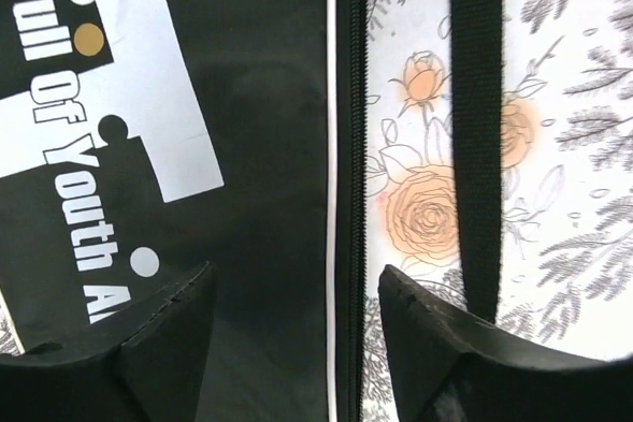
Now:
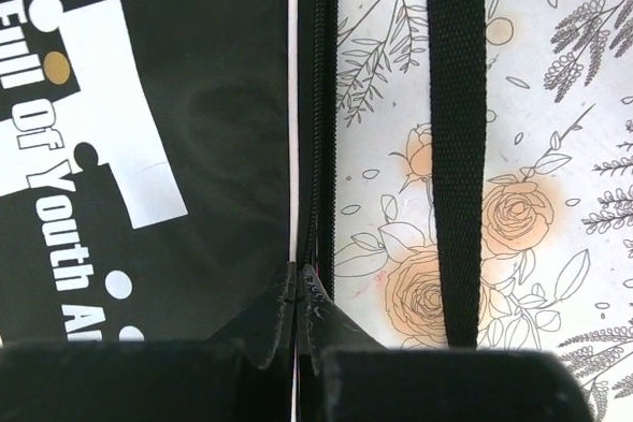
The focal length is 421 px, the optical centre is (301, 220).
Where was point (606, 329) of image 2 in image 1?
[578, 236]
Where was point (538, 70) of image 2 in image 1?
[516, 5]
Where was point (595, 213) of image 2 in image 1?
[566, 132]
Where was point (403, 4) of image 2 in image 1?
out of view
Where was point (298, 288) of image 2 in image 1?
on the gripper
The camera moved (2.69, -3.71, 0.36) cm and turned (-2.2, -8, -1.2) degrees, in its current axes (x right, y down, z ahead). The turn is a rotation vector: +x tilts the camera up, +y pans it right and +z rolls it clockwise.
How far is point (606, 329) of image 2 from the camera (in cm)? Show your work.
Match in image 1: (578, 236)
Lens distortion: small
Without the rotation = (578, 236) rotated by (2.2, 8, 1.2) degrees = (671, 228)
Disparity in y = 228 - 329 = -101 px
Pixels from centre = 228 - 220 = 8 px
Depth = (focal length * move down - pixels from centre * move ahead) / disparity = (421 * (-3.71) - 8 * 0.36) / (-101) = (-1561.91 - 2.88) / (-101) = -1564.79 / (-101) = 15.5 cm
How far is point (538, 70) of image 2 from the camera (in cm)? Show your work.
Match in image 1: (516, 5)
Lens distortion: small
Without the rotation = (516, 5) rotated by (2.2, 8, 1.2) degrees = (608, -31)
Disparity in y = -31 - 70 = -101 px
Pixels from centre = -31 - 220 = -251 px
Depth = (focal length * move down - pixels from centre * move ahead) / disparity = (421 * (-3.71) - (-251) * 0.36) / (-101) = (-1561.91 - (-90.36)) / (-101) = -1471.55 / (-101) = 14.6 cm
